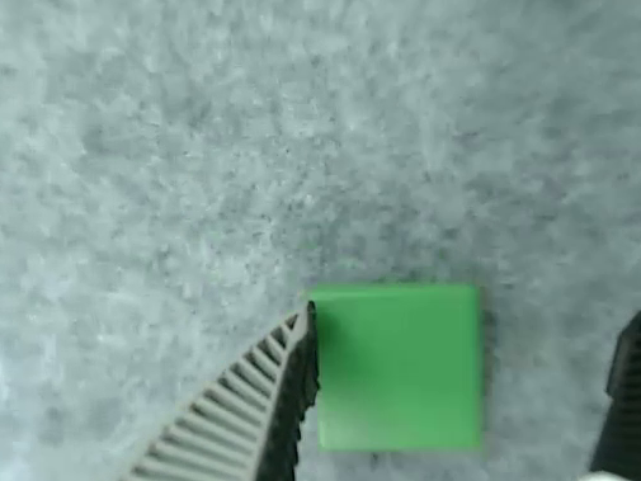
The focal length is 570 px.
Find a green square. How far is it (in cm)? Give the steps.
Position in the image: (397, 367)
Edges: (399, 284), (401, 449)
Apparent span = sqrt((401 - 399)**2 + (449 - 284)**2) = 165 px
Physical span ~ 3.6 cm
Distance from the camera = focal length * physical span / apparent span = 570 * 3.6 / 165 = 12.4 cm
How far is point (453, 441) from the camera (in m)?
0.126
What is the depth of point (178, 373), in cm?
13.5
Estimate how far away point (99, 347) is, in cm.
13.5
